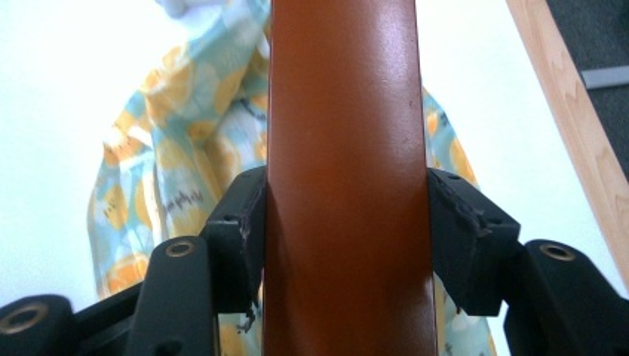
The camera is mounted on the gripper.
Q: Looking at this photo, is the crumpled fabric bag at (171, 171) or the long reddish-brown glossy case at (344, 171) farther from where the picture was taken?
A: It's the crumpled fabric bag.
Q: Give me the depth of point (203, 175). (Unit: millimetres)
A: Maybe 206 millimetres.
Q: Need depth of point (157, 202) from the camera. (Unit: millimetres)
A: Somewhere near 170 millimetres.
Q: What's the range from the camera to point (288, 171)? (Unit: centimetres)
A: Around 8.6 centimetres.
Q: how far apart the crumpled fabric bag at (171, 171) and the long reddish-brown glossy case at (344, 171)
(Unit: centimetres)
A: They're about 12.0 centimetres apart.
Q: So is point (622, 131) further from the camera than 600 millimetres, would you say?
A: yes
